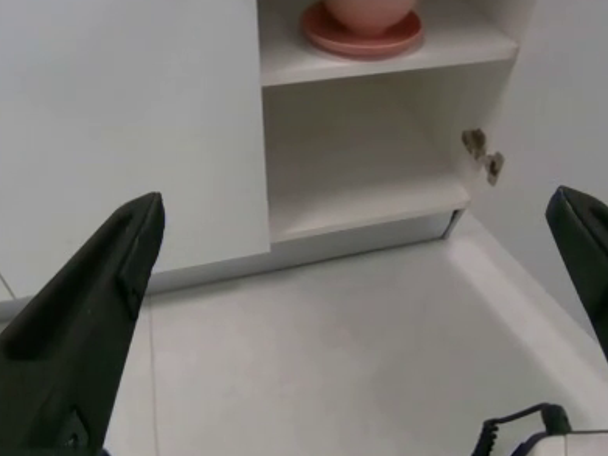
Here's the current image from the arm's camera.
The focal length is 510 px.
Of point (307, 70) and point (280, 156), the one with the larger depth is point (280, 156).
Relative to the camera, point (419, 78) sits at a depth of 97.3 centimetres.
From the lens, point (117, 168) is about 66.3 centimetres away.
